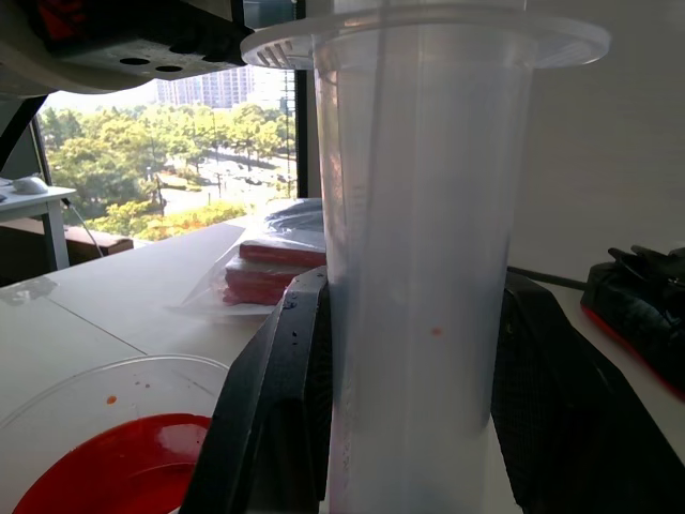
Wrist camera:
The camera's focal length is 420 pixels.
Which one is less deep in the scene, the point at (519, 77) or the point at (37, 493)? the point at (519, 77)
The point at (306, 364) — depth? 0.064 m
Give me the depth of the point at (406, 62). 0.063 m
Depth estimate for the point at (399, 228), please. 0.070 m
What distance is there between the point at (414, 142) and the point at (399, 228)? 0.014 m
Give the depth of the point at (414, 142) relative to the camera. 0.066 m
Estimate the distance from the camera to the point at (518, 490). 0.069 m
